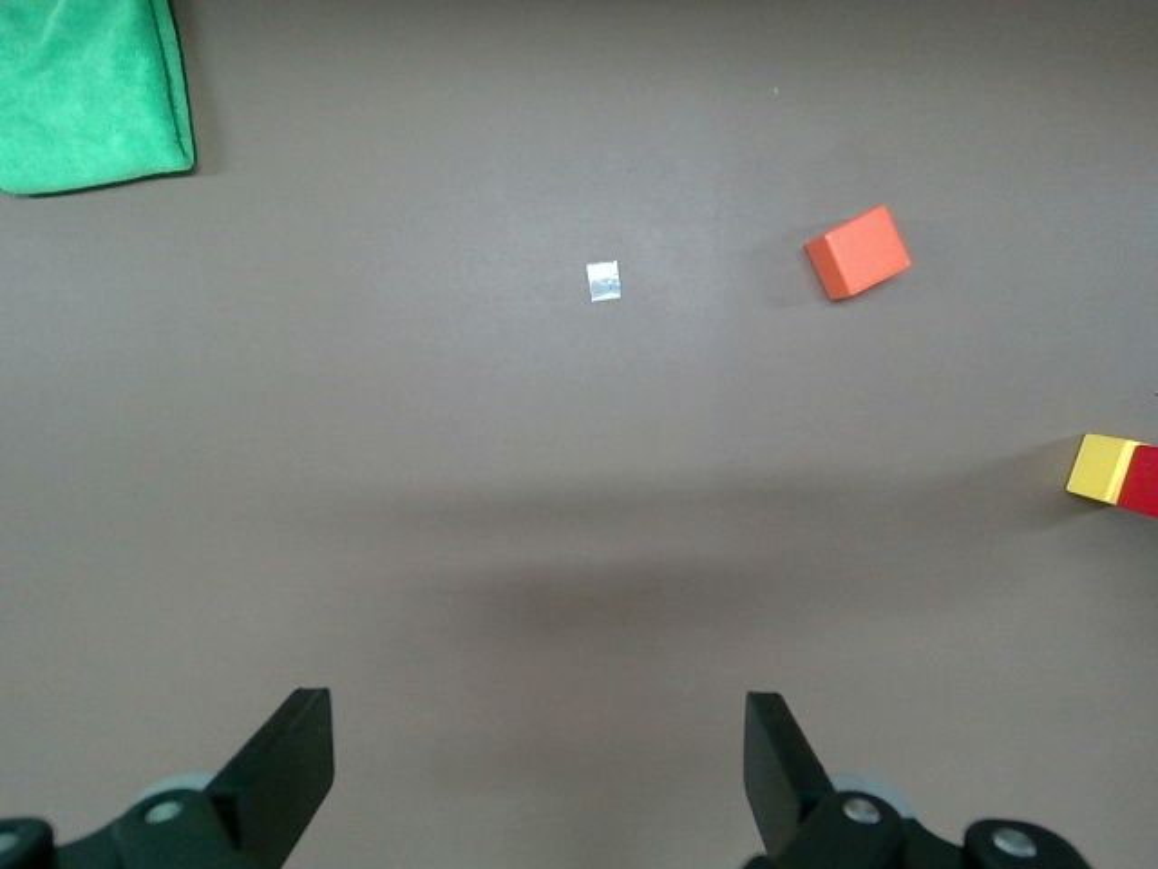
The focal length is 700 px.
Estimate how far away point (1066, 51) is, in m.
0.531
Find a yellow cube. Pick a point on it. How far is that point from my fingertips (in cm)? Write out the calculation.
Where the fingertips would meet: at (540, 707), depth ~ 16.4 cm
Yellow cube: at (1104, 457), depth ~ 54.6 cm
Ahead = object depth - fingertip depth = 54.6 - 16.4 = 38.2 cm
Right of the fingertips ~ 41.9 cm
Down from the fingertips ~ -5.1 cm
Straight-line distance = sqrt(ahead**2 + right**2 + down**2) = sqrt(38.2**2 + 41.9**2 + (-5.1)**2) = 56.9 cm
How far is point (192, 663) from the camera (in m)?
0.612
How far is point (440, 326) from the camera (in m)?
0.569
